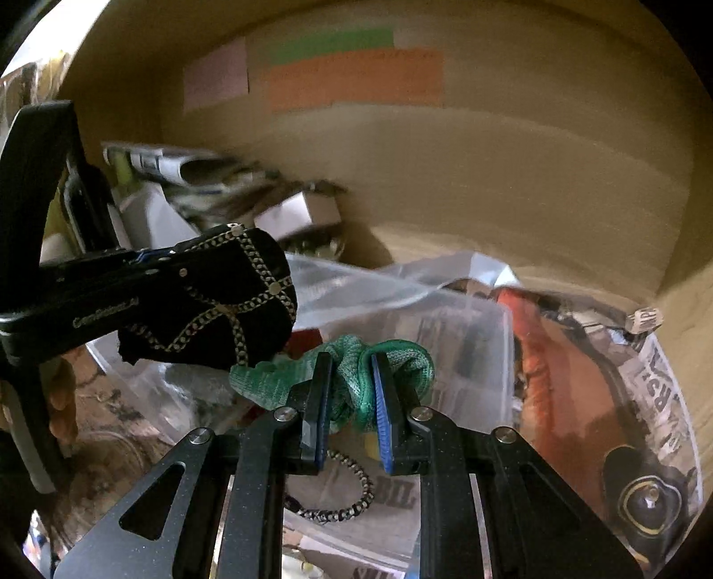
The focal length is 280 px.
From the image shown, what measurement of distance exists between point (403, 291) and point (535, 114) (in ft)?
0.710

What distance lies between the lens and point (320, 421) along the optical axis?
74 mm

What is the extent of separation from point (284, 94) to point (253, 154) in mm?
97

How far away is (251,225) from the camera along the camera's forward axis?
289mm

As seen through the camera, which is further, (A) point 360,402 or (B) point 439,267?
(B) point 439,267

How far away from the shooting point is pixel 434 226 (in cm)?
28.8

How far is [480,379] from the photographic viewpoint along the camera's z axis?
0.203m

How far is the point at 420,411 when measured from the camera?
0.078 m

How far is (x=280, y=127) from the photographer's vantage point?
28.6 centimetres

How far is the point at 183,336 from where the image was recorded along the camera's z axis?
12.6 centimetres

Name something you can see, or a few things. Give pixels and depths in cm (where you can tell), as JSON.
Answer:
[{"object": "green knitted cloth", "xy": [357, 370], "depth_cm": 11.0}, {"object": "beaded bracelet", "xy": [339, 495]}, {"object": "clear plastic bin", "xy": [473, 321]}]

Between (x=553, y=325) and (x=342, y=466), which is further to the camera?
(x=553, y=325)

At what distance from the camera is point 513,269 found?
27.3cm

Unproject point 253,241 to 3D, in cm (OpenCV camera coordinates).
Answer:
(-6.5, -3.7, 17.7)

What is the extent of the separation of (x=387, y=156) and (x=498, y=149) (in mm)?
118

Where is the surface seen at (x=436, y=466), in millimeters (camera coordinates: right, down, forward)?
(21, 42, 55)

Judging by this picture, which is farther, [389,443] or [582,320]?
[582,320]

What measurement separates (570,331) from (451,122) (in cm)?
26.6
